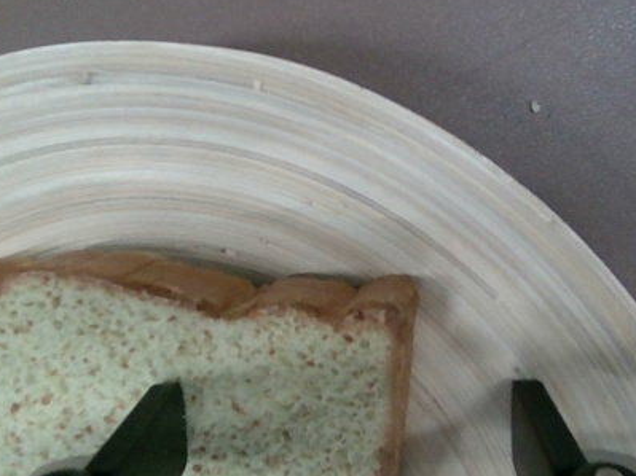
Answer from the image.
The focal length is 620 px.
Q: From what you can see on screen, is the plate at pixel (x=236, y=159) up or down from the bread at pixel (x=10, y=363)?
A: Up
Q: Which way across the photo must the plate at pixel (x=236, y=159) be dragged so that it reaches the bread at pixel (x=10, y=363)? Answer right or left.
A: Left
